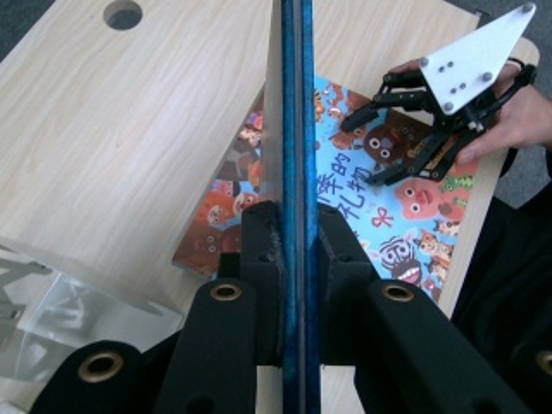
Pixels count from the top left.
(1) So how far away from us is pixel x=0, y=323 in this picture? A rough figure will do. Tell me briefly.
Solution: Estimated at 31 centimeters.
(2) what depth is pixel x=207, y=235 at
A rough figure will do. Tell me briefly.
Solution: Approximately 37 centimeters.
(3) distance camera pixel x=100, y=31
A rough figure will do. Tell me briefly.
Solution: Looks like 46 centimeters.
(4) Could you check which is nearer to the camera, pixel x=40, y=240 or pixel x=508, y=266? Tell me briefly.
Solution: Pixel x=40, y=240 is nearer.
